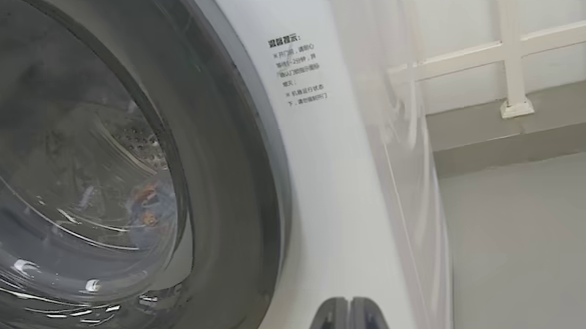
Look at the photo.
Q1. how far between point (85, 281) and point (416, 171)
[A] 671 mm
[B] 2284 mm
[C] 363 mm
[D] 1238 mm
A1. C

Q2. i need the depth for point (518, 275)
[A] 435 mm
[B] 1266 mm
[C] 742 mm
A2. C

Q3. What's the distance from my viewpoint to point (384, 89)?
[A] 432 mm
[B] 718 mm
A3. A

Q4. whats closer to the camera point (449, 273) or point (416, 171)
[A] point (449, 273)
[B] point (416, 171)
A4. B

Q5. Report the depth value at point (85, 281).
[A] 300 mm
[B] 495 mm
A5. B

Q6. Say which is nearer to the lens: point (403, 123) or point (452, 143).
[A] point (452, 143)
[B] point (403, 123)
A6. B

